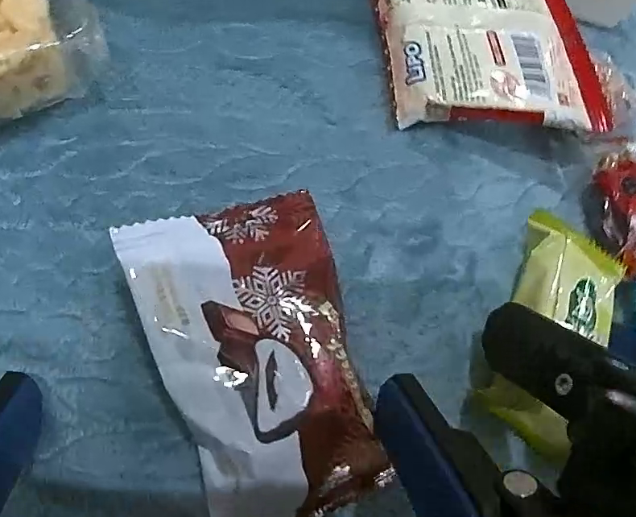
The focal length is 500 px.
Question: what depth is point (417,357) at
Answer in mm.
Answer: 136 millimeters

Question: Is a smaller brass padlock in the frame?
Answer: no

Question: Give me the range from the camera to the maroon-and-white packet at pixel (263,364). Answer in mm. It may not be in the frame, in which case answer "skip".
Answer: 111 millimeters

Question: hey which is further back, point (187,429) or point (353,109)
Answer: point (353,109)

